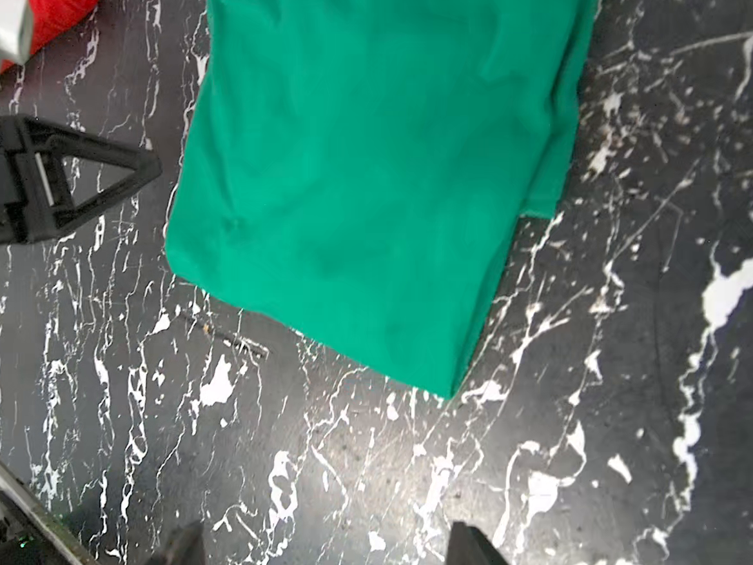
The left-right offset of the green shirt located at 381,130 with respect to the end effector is 0.026 m right.
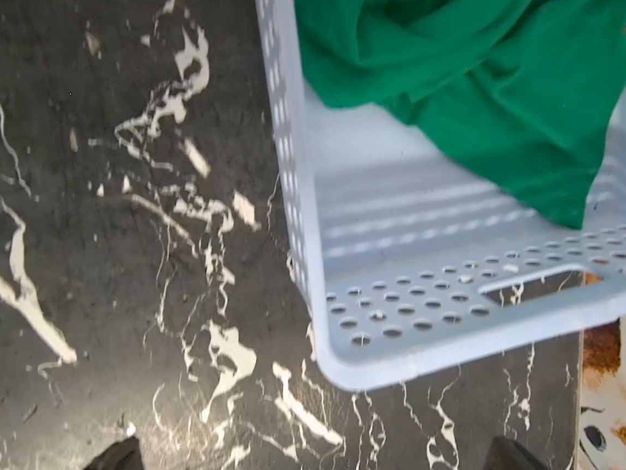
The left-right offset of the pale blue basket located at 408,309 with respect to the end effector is 0.045 m right.
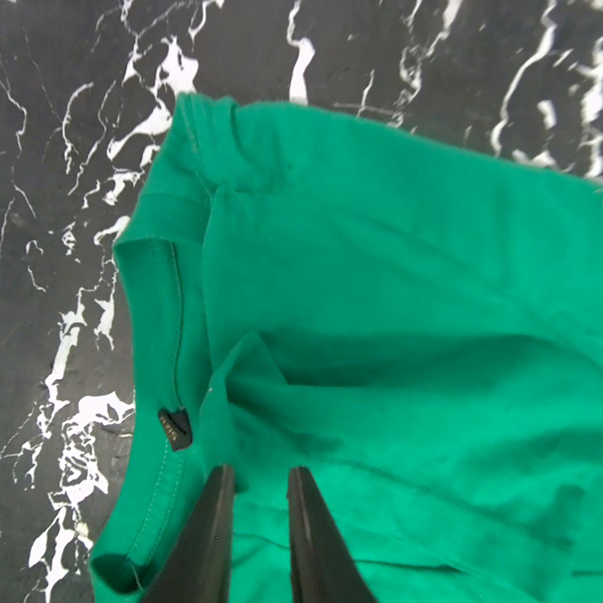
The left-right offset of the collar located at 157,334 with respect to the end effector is 0.047 m left.
